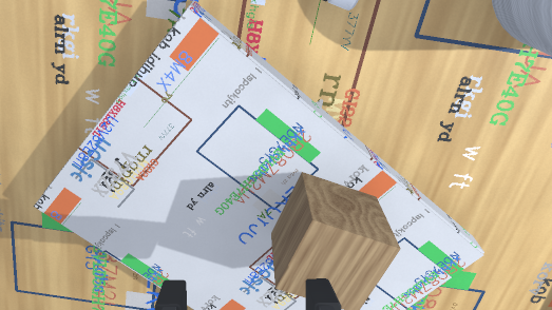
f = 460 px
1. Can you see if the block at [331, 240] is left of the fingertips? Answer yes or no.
no
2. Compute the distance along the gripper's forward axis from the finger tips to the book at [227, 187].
3.9 cm
